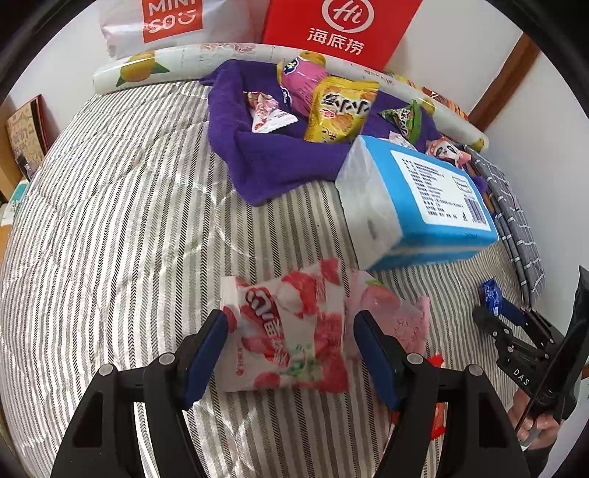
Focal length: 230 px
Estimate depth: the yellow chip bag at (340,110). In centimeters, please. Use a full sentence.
The distance between the lens and the yellow chip bag at (340,110) is 15.2 cm.
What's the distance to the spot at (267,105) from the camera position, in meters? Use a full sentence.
The estimated depth of the spot at (267,105) from the camera is 0.184 m.
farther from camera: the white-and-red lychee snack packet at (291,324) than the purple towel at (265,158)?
No.
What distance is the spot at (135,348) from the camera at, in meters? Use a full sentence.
From the viewpoint of this photo, the spot at (135,348) is 0.101 m away.
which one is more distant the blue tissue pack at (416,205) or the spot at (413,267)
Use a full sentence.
In terms of distance to the camera, between the blue tissue pack at (416,205) and the spot at (413,267) the larger belongs to the spot at (413,267).
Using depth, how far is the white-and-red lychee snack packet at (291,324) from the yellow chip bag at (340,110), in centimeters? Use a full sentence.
From the white-and-red lychee snack packet at (291,324) to the yellow chip bag at (340,110) it is 16.2 cm.
